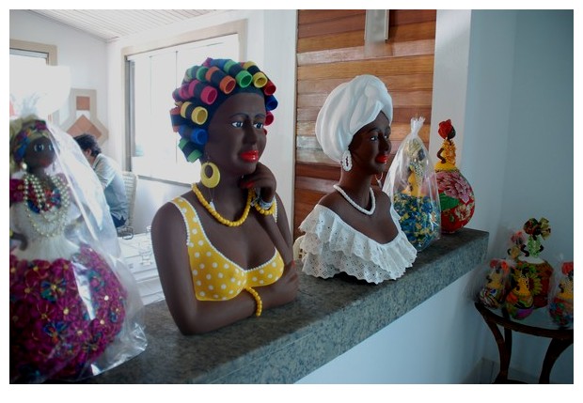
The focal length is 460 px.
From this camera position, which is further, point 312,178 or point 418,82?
point 312,178

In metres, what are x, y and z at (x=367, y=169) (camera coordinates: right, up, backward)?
(0.18, 0.08, -1.11)

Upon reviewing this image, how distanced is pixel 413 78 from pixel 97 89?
3.31 m

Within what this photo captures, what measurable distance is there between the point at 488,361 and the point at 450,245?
817mm

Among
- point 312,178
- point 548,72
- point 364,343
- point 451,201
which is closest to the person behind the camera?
point 364,343

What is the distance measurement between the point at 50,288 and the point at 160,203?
11.2ft

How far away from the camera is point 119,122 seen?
13.9 ft

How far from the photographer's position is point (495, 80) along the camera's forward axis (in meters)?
1.86

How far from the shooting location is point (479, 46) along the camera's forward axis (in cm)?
172

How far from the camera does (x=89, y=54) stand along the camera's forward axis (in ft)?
13.8

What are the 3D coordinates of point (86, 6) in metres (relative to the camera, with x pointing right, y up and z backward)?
(-0.55, 0.52, -1.24)

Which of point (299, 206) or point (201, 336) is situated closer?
point (201, 336)

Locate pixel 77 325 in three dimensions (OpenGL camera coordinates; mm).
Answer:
(-268, -155, -579)

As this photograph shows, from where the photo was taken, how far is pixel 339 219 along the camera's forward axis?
3.53 feet

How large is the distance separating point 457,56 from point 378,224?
90 centimetres

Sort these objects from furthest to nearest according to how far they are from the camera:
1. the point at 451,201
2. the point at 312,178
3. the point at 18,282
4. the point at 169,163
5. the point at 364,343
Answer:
the point at 169,163 → the point at 312,178 → the point at 451,201 → the point at 364,343 → the point at 18,282

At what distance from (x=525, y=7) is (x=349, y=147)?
0.73 m

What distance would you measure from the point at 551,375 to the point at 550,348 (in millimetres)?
430

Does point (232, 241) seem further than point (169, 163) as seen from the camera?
No

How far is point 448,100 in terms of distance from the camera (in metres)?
1.75

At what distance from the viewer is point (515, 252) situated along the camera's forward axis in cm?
172

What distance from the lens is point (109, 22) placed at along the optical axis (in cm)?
376

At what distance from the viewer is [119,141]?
166 inches
